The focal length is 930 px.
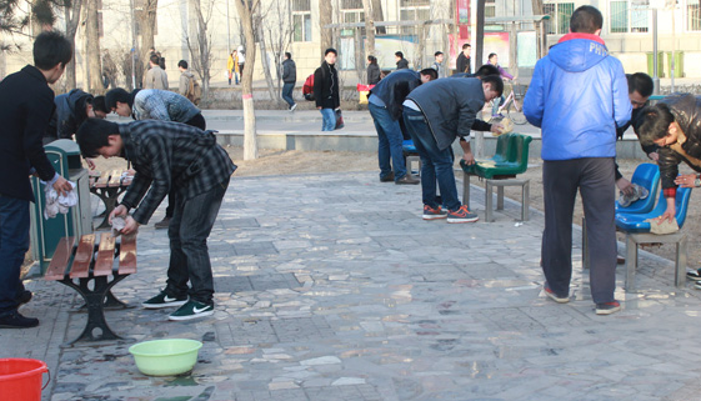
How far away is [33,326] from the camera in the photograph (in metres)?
6.01

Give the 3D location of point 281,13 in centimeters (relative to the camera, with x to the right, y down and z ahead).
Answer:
(-313, -854, 4259)

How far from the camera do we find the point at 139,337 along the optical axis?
18.7 ft

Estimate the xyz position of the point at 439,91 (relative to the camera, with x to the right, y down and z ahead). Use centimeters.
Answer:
(87, -106, 907)

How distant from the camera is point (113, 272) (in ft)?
18.2

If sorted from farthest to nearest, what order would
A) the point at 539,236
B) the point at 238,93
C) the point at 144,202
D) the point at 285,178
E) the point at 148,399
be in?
the point at 238,93
the point at 285,178
the point at 539,236
the point at 144,202
the point at 148,399

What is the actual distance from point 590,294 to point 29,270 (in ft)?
15.1

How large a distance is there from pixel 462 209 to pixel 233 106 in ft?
75.4

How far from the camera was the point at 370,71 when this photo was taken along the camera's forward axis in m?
24.6

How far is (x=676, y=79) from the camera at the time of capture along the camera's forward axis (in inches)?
1369

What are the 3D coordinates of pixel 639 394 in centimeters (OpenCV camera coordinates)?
(142, 95, 452)

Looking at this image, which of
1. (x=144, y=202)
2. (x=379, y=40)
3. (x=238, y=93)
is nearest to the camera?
(x=144, y=202)

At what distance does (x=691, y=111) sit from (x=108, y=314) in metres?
4.16

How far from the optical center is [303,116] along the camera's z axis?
988 inches

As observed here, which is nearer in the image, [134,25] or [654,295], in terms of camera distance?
[654,295]

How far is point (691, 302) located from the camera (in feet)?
20.4

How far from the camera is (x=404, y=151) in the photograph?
12320 mm

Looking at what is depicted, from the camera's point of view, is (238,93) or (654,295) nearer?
(654,295)

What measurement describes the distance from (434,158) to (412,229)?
771 mm

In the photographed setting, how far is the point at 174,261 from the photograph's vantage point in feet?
21.0

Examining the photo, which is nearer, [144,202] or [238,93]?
[144,202]

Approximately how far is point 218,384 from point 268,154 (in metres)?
12.4

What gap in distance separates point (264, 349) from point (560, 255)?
2.09 meters
